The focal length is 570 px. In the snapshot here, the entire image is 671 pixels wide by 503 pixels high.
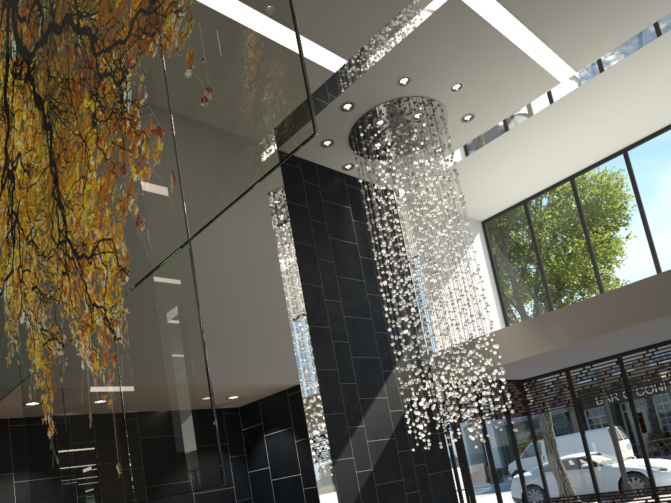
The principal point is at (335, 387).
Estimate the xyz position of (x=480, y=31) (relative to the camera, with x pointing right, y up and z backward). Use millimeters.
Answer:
(1524, 3733, -5931)

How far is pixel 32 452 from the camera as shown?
216cm

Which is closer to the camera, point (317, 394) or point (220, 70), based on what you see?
point (220, 70)

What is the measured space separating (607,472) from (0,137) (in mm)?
9310

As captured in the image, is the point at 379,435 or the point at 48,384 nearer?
the point at 48,384

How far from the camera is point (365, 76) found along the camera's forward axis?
629 centimetres

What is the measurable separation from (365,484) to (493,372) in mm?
2059

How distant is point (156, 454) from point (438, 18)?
5904 millimetres

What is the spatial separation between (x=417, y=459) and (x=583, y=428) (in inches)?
137

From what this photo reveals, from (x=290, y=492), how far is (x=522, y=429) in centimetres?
500

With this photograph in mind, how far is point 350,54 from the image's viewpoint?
5926 mm

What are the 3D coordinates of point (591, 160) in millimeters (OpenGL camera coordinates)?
(4148, 3671, -9158)

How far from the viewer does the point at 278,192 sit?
7.16 meters

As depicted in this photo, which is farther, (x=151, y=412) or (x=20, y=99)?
(x=20, y=99)

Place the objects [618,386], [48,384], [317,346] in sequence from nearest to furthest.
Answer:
[48,384]
[317,346]
[618,386]

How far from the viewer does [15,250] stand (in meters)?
2.28

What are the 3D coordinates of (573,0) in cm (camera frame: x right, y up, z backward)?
(242, 393, -574)

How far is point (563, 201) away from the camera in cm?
968

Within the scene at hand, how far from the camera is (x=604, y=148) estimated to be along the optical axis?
8831mm

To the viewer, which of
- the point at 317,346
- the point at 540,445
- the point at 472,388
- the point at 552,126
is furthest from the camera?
the point at 540,445

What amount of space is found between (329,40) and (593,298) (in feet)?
14.1

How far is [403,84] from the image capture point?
6.53 metres

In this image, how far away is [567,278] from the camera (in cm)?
963
